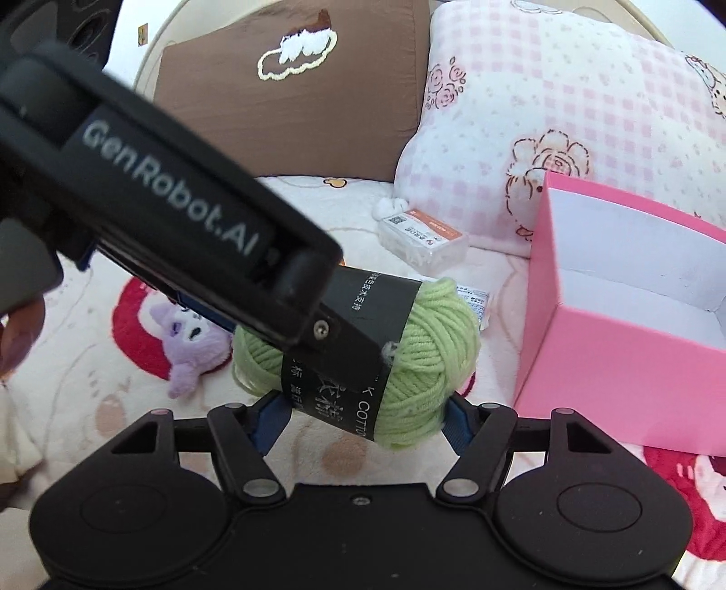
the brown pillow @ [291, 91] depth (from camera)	42.4 centimetres
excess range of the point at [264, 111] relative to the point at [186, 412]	22.2 centimetres
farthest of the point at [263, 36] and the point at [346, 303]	the point at [263, 36]
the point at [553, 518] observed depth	4.3 centimetres
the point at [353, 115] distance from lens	42.5 centimetres
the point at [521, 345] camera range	26.3 centimetres
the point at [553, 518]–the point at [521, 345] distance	24.3 centimetres
